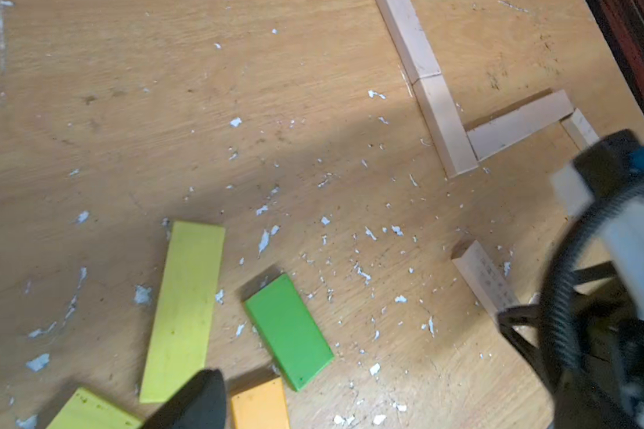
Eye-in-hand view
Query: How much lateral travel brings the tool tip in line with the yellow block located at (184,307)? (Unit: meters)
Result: 0.110 m to the left, roughly.
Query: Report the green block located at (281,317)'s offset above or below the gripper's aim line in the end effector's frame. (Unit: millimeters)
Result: Move the gripper 98 mm down.
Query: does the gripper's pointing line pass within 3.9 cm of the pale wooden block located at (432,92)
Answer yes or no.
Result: no
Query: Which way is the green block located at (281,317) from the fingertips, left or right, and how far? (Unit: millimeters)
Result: It's 61 mm to the left.
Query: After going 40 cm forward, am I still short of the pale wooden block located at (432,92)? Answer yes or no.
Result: no
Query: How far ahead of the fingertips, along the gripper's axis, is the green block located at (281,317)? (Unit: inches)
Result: 4.5 in ahead.
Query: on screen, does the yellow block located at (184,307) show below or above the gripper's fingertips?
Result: In the picture, the yellow block located at (184,307) is above the gripper's fingertips.
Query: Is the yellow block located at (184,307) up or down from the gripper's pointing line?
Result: Shift down.
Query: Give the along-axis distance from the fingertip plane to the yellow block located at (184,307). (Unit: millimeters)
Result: Roughly 100 mm.
